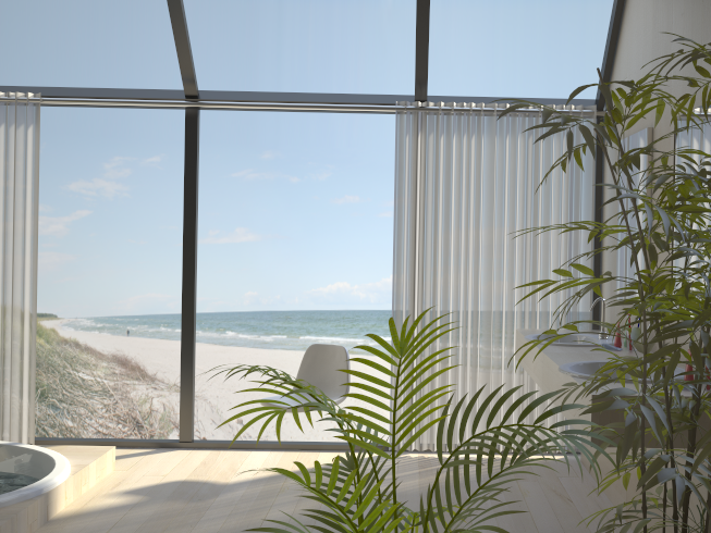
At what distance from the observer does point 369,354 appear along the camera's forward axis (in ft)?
53.0

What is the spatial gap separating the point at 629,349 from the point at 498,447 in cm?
145

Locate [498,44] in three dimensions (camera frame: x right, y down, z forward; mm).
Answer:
(2353, -3676, 15702)

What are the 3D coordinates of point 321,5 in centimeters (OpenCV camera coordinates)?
(-55, -434, 1604)

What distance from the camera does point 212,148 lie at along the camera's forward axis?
15967 millimetres

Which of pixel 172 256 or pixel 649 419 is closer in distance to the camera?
pixel 649 419

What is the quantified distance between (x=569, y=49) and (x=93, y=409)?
9.55 meters

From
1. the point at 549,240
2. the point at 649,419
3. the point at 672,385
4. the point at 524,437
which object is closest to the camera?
the point at 649,419

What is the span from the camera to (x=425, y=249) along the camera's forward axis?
5.68 meters

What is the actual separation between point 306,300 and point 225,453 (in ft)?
34.1

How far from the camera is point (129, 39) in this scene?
15582mm

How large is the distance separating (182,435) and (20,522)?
183 cm

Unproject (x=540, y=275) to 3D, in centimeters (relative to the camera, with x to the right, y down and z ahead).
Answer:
(110, 6, 569)

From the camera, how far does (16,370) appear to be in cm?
587

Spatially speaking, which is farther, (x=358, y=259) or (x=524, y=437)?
(x=358, y=259)

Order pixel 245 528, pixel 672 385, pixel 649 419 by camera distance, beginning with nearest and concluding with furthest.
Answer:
pixel 649 419
pixel 672 385
pixel 245 528

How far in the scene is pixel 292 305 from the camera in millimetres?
16173

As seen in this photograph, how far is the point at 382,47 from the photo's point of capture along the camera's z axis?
16.0 meters

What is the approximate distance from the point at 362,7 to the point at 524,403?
38.0ft

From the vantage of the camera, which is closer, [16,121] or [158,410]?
[16,121]

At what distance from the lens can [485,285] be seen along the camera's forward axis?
5.70 m

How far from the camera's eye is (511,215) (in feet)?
18.6

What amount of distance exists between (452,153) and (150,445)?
2512mm
